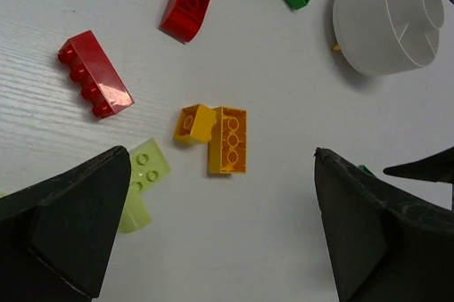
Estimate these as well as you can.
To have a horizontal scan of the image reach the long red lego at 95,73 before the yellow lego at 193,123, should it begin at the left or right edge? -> Left
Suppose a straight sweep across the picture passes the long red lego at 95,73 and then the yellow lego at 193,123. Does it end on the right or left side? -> Right
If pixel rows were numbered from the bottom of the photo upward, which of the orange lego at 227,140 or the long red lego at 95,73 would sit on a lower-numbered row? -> The orange lego
